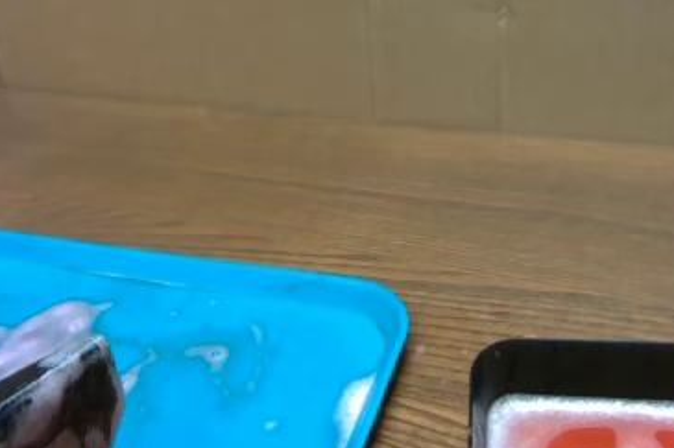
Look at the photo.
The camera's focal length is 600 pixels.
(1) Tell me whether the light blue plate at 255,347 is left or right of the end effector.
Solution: left
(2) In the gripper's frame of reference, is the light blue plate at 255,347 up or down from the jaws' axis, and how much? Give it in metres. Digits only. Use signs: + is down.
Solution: 0.192
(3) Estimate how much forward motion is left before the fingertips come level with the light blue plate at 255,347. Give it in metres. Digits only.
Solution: 0.211
